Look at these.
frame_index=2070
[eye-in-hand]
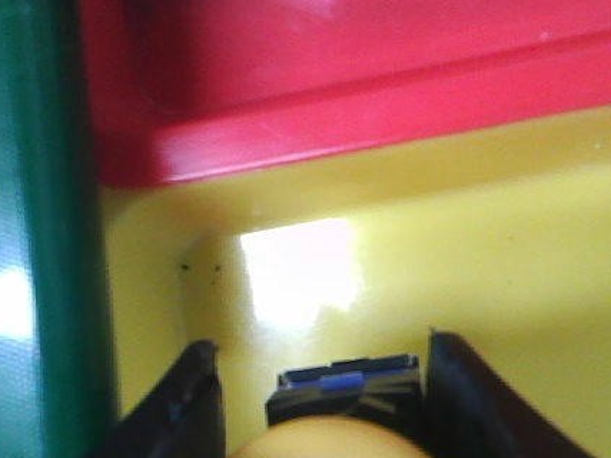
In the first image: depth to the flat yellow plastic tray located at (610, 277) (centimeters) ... 18
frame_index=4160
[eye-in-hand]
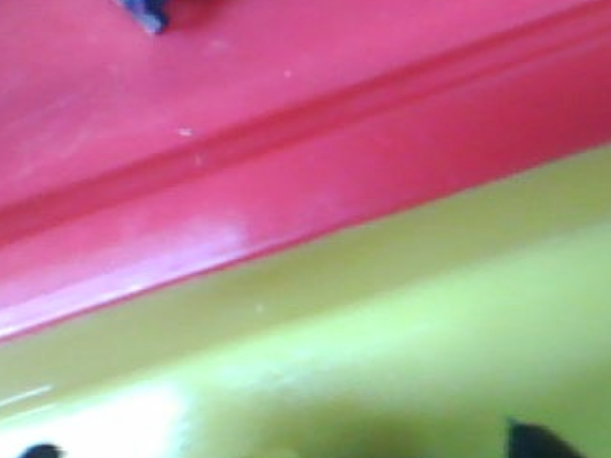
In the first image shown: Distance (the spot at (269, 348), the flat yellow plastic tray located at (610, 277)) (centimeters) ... 9
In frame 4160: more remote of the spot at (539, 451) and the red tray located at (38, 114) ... red tray located at (38, 114)
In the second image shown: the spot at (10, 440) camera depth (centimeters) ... 16
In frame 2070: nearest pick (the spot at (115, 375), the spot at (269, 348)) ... spot at (115, 375)
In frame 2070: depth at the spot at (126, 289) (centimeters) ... 16
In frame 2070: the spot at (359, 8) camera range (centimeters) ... 19
